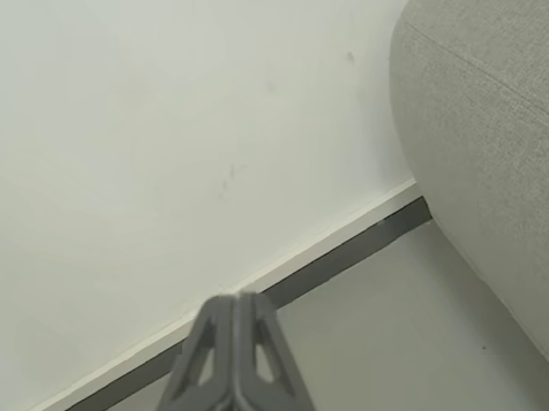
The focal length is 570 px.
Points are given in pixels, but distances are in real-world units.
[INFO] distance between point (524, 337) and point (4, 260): 57 centimetres
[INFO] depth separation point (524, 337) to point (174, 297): 17 centimetres
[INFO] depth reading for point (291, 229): 71 centimetres
